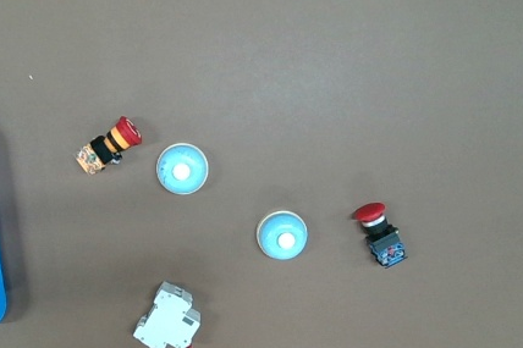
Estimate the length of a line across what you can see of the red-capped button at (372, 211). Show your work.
Actual span ≈ 3.8 cm
Edges: (355, 218), (385, 206)
Span in the image = √((385 − 355)² + (218 − 206)²) = 32 px
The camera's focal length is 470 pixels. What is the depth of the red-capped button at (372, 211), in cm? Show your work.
Depth = focal length × actual span ÷ span in the image = 470 × 3.8 ÷ 32 = 55.8 cm
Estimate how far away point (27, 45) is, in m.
0.569
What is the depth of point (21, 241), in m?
0.612
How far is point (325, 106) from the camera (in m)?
0.587
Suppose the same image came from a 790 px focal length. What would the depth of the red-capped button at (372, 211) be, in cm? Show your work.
Depth = focal length × actual span ÷ span in the image = 790 × 3.8 ÷ 32 = 93.8 cm
